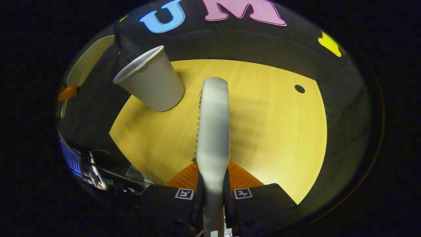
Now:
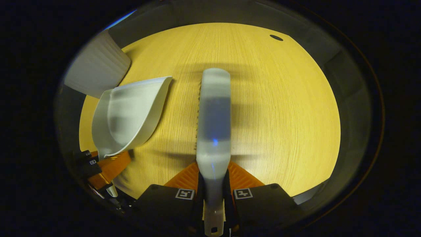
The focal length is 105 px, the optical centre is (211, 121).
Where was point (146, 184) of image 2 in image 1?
[179, 167]
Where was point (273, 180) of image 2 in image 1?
[263, 182]
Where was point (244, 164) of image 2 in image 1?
[249, 166]
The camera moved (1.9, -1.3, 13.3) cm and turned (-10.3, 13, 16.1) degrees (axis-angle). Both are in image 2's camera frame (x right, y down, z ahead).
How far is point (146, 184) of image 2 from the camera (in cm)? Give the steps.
Same point in image 1: (179, 167)
Lens distortion: too large to triangulate
Depth by eye ≈ 15.0 cm
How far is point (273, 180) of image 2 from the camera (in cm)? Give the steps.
Same point in image 1: (263, 182)
Lens distortion: too large to triangulate
Depth by eye ≈ 13.2 cm
